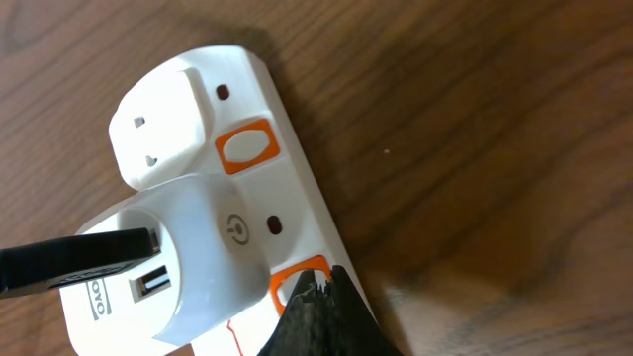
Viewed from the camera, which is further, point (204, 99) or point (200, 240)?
point (204, 99)

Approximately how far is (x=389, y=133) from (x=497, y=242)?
53mm

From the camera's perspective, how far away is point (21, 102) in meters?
0.211

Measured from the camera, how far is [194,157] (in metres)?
0.120

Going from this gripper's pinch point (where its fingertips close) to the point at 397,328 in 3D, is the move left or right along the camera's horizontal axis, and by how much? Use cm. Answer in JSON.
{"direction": "right", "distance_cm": 3.1}

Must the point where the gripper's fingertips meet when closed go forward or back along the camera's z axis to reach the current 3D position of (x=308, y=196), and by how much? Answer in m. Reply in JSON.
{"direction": "forward", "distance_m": 0.020}

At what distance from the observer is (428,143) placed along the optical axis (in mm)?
116

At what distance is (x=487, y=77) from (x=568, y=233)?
0.186 feet

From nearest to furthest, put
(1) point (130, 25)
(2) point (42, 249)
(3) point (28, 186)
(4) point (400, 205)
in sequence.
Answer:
(2) point (42, 249) → (4) point (400, 205) → (1) point (130, 25) → (3) point (28, 186)

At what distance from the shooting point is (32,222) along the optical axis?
0.658ft

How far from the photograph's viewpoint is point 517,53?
0.350 feet

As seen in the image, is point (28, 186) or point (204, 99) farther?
point (28, 186)

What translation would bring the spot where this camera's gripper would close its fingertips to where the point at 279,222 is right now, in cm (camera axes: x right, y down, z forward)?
(-1.2, -1.9, 1.6)

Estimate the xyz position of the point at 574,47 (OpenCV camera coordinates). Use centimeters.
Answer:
(8.3, -4.1, 10.1)

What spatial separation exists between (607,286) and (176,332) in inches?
4.93

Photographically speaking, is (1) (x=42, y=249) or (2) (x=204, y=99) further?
(2) (x=204, y=99)

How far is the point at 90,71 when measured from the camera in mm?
188

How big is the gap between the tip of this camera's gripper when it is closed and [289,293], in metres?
0.016

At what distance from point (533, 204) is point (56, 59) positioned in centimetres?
26.5

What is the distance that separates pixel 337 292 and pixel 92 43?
0.205m

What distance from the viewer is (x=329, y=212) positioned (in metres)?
0.128

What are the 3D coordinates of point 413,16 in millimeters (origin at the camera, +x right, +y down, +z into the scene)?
(38, -60, 120)

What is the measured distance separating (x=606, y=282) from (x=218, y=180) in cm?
12.0

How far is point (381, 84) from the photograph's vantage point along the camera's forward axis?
12.3 centimetres

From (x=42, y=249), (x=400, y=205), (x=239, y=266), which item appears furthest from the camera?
(x=400, y=205)

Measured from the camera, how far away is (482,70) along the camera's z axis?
111 millimetres

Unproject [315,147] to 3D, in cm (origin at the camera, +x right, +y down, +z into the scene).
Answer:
(0.1, -1.2, 13.2)
